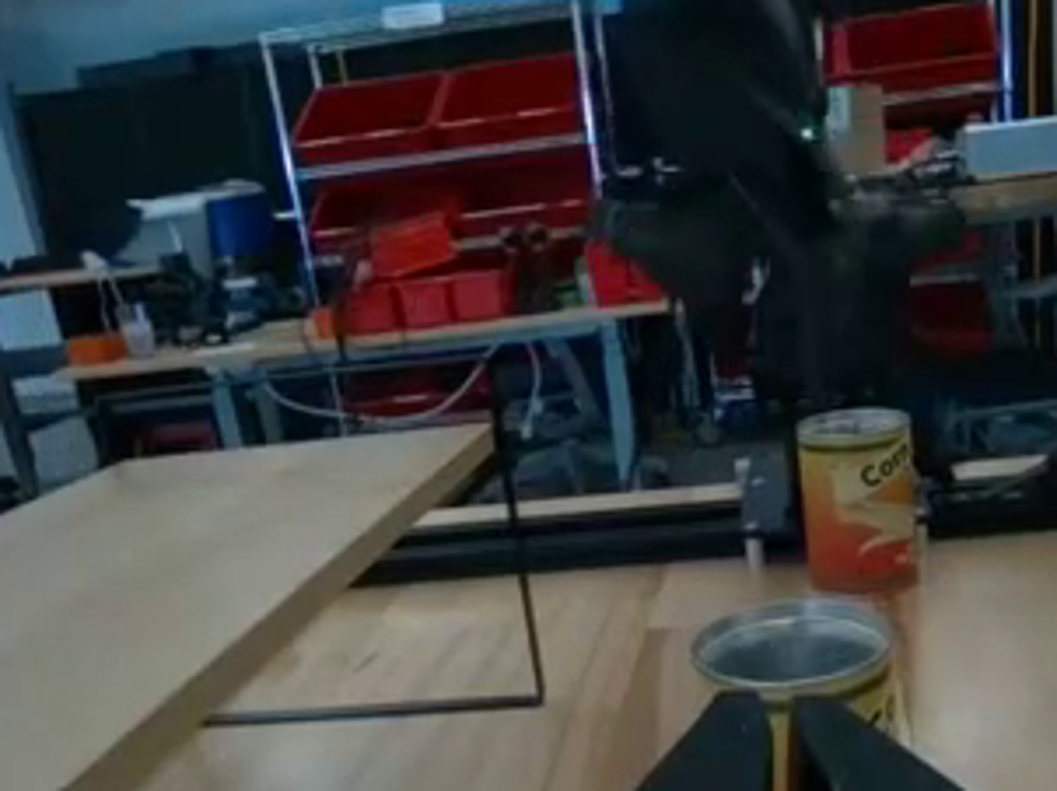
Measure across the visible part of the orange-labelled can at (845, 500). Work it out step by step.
Actual size ≈ 6.3 cm
Edges: (806, 500), (915, 500)
Size in pixels = 915 - 806 = 109 px
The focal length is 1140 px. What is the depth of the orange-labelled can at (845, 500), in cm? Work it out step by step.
Depth = focal length · actual size / size in pixels = 1140 · 6.3 / 109 = 65.9 cm
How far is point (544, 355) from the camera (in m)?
3.557
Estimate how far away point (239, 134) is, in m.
4.449
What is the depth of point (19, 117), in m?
4.579
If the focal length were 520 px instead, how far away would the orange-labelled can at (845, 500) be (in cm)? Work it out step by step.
Depth = focal length · actual size / size in pixels = 520 · 6.3 / 109 = 30.1 cm
